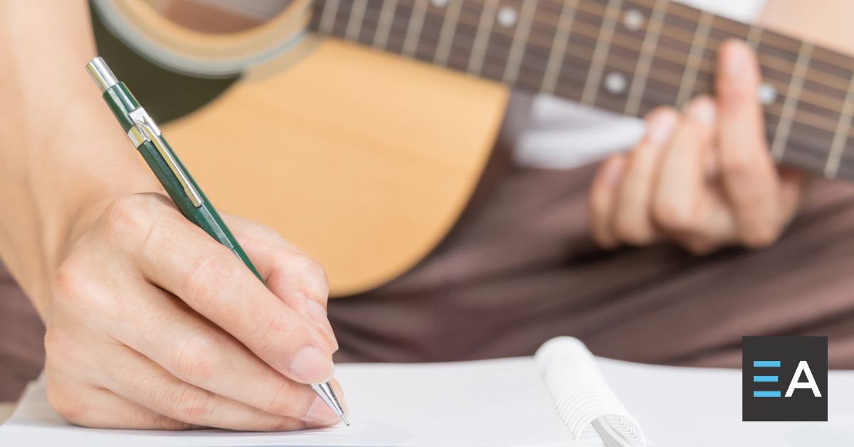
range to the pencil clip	364 mm
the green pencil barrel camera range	369 mm
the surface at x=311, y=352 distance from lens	359 mm
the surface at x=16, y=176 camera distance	459 mm
